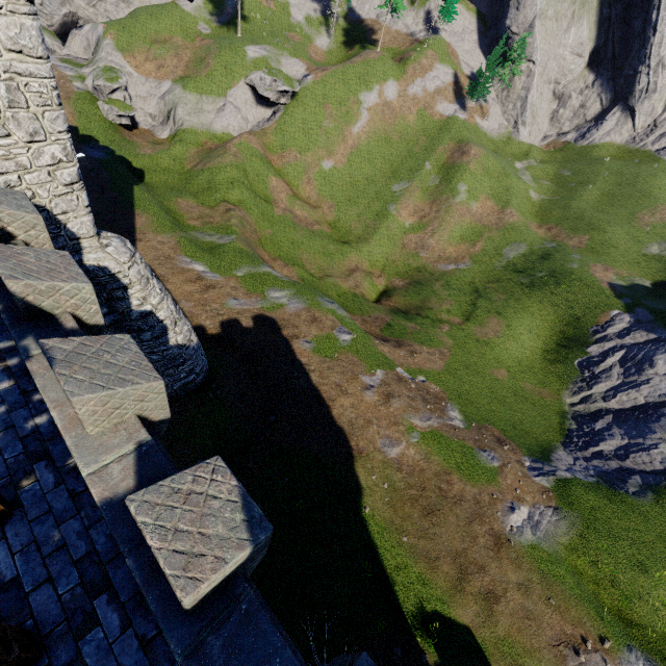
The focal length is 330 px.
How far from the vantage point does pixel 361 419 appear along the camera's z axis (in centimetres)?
2150

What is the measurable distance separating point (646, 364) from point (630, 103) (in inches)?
2089

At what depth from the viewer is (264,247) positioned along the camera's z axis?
37.6 m

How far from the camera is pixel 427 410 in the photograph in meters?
24.1

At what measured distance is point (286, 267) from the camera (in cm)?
3672

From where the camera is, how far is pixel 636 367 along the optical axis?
31016mm

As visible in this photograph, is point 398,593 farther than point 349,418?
No

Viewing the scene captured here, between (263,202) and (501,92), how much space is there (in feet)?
170

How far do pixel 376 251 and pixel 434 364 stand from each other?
21.0 meters

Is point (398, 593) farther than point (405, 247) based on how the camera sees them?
No

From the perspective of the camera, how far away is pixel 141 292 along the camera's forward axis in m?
13.1

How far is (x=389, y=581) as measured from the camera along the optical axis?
15.3 m

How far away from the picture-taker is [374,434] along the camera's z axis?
2094cm

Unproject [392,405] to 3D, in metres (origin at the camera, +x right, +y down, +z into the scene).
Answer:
(4.14, 5.01, 23.06)

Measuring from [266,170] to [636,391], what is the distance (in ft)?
156

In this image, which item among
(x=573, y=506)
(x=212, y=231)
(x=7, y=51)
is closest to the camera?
(x=7, y=51)

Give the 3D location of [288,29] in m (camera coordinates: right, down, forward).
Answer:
(-7.52, -51.58, 56.62)

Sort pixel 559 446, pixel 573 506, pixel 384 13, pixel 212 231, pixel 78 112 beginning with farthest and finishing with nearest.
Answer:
pixel 384 13, pixel 78 112, pixel 212 231, pixel 559 446, pixel 573 506

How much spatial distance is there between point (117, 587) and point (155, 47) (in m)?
66.1

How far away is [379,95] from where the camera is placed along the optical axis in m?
53.5

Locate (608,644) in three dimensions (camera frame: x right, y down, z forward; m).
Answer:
(12.09, 13.70, 14.63)

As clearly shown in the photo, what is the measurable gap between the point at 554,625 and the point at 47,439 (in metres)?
20.8

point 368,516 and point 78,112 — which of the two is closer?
point 368,516
